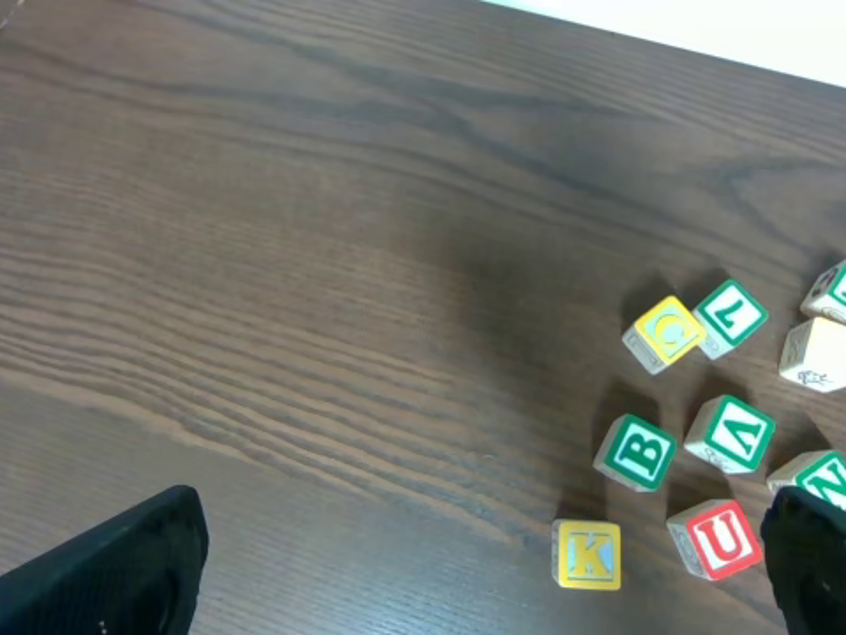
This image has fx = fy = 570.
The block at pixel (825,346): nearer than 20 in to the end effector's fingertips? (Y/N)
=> Y.
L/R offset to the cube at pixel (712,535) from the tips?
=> Right 11.4 cm.
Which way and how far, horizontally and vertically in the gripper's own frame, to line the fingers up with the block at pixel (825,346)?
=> Right 18.7 cm and down 7.6 cm.
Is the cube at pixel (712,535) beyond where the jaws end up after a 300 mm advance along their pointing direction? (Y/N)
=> N.
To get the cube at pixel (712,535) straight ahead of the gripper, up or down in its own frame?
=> Down.
